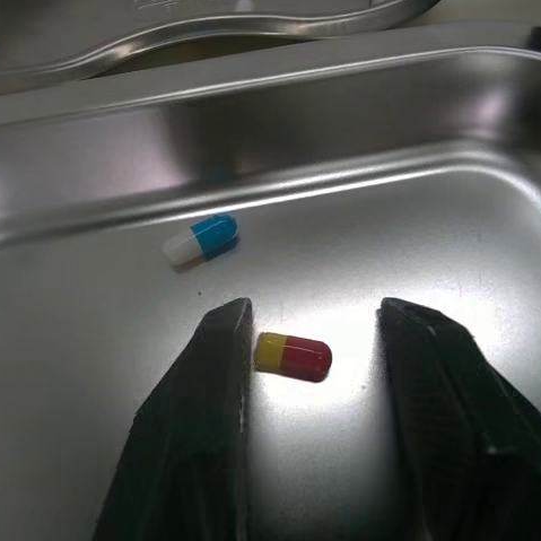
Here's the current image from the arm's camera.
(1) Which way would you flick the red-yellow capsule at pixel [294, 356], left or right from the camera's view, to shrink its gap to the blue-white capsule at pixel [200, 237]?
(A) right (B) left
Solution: B
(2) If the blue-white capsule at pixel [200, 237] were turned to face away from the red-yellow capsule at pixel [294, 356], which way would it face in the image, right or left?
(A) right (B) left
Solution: B
